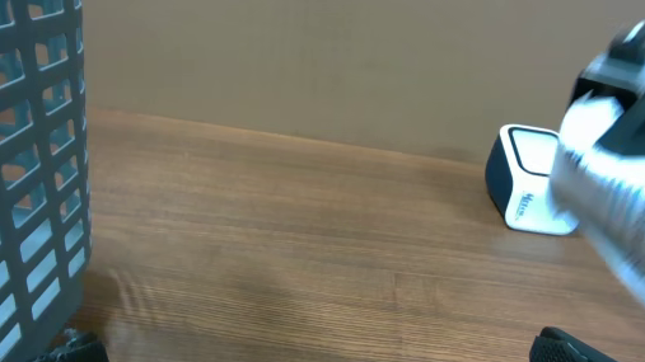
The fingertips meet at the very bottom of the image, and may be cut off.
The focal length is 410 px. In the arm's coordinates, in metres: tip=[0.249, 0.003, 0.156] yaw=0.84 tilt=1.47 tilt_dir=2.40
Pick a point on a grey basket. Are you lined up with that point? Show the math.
Grey basket: at (3, 217)
Where the gripper would land if lowered straight down: below the image
Error right in the image ≈ -0.141 m
Error up in the image ≈ 0.093 m
Image right, in the arm's axes = (cos(yaw), sin(yaw)) = (cos(0.84), sin(0.84)) = (0.667, 0.745)
Image up, in the arm's axes = (-sin(yaw), cos(yaw)) = (-0.745, 0.667)
Move = error right * image right + error up * image up = -0.141 * (0.667, 0.745) + 0.093 * (-0.745, 0.667) = (-0.163, -0.043) m
Target = tip + move = (0.249, 0.003) + (-0.163, -0.043) = (0.086, -0.040) m
Length of the move = sqrt((-0.163)^2 + (-0.043)^2) = 0.169 m
Lined up (within 0.02 m)? 0.169 >= 0.02, so no
